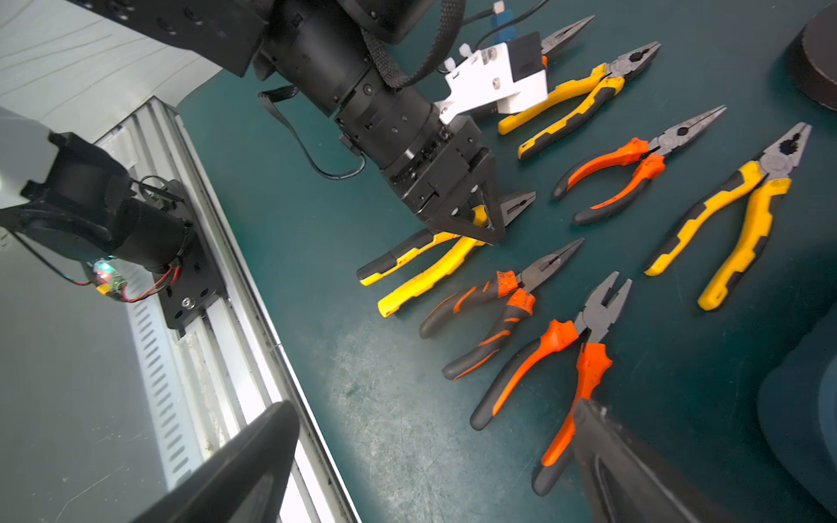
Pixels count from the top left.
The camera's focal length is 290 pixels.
the yellow handle at (573,88) distance (gripper tips): 34 centimetres.
claw alignment to the long-nosed yellow-and-black pliers at (763,177): Right by 27 centimetres, up by 3 centimetres.
the long-nosed yellow-and-black pliers at (763,177) forward offset from the gripper tips along the gripper's pointing direction: 18 centimetres.
